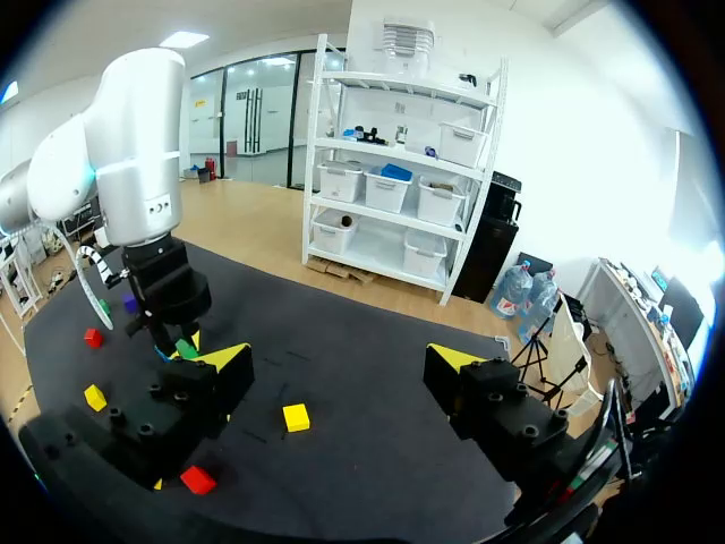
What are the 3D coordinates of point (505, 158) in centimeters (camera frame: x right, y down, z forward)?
(129.3, -85.6, 148.6)

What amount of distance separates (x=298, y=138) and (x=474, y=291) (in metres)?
3.089

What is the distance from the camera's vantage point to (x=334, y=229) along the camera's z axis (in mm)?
1675

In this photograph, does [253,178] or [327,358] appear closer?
[327,358]

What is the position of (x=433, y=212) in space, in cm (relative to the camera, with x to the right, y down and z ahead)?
(55.6, -32.7, 143.9)

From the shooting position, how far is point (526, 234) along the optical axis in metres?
1.704

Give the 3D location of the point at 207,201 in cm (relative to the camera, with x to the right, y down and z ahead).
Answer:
(-197.0, -88.9, 292.1)

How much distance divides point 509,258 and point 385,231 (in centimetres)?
121.4

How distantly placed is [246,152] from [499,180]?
373.0 cm

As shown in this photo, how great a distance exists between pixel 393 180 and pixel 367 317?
3.701ft

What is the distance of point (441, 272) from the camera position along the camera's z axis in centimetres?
175.3

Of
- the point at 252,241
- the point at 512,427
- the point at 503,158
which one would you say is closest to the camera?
the point at 512,427

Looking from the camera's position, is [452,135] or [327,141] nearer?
[452,135]

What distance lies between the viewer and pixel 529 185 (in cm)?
151.0

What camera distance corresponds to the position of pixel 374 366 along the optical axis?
0.383 metres

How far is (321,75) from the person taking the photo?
117.0cm

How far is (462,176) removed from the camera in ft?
5.223

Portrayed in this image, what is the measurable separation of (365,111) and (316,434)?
199.1 cm

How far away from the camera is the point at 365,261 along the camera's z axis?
1.761 metres

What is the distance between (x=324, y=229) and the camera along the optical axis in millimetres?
1723

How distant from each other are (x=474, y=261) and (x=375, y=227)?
0.913 metres

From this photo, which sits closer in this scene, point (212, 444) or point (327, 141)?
point (212, 444)

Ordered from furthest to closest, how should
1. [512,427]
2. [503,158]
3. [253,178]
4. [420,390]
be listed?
[253,178], [503,158], [420,390], [512,427]
